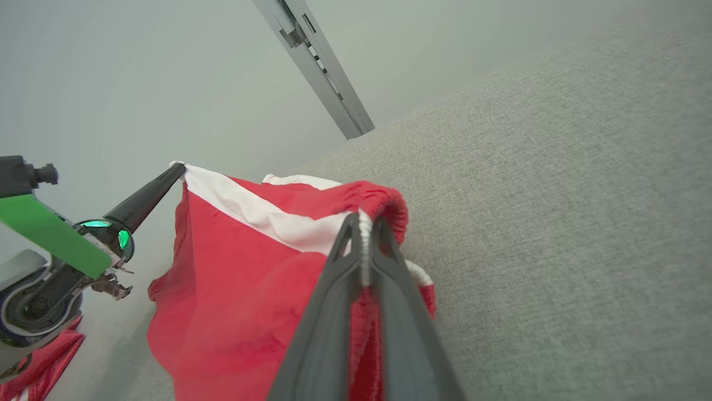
red cloth (x, y):
column 233, row 289
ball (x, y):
ball not found
farther item, point column 199, row 50 vs point column 138, row 338:
point column 199, row 50
lens-to-point column 485, row 367 distance:
10.7 cm
